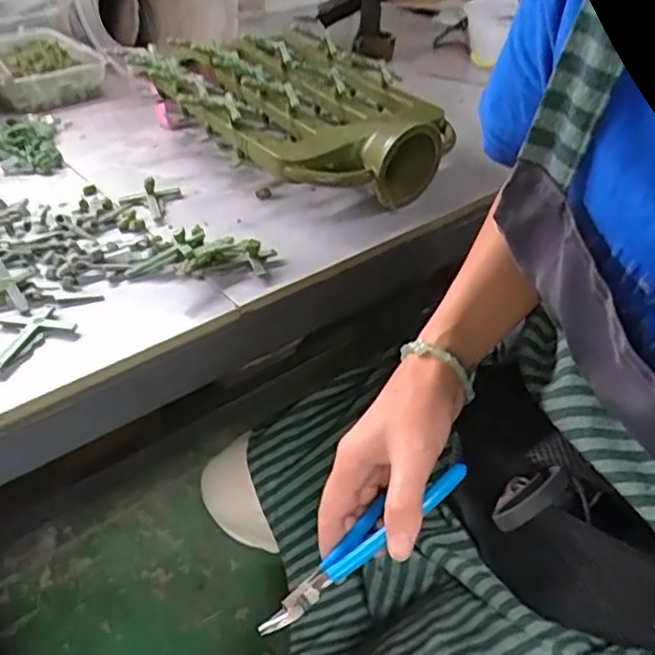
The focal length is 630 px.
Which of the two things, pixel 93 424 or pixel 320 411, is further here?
pixel 320 411

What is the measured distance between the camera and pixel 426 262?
1.967ft

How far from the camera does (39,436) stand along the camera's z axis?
42.1 cm

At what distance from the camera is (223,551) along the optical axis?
45.22 inches

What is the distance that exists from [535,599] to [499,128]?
0.328 m

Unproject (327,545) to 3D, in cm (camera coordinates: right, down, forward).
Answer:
(0.0, 14.5, 41.7)

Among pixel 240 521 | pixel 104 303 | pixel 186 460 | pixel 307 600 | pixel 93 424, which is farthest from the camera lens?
pixel 186 460

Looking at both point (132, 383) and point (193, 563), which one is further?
point (193, 563)

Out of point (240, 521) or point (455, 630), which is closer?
point (455, 630)

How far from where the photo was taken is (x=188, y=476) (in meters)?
1.278

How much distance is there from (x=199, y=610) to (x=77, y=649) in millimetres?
190

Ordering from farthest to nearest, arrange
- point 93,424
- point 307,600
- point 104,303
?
point 104,303 → point 93,424 → point 307,600

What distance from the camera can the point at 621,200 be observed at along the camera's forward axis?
0.917 ft

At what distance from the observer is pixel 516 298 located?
446 millimetres

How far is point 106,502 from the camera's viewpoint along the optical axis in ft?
4.024

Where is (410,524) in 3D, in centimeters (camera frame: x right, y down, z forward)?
(4.8, 11.4, 36.4)

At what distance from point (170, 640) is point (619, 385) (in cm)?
93.1

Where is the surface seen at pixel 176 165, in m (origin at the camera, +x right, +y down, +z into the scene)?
(-0.164, -0.176, 0.685)

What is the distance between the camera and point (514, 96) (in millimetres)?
413

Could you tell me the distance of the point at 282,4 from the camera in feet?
3.844

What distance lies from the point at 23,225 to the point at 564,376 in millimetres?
479

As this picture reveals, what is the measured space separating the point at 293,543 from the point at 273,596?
45.3 cm

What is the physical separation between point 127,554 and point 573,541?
959 mm
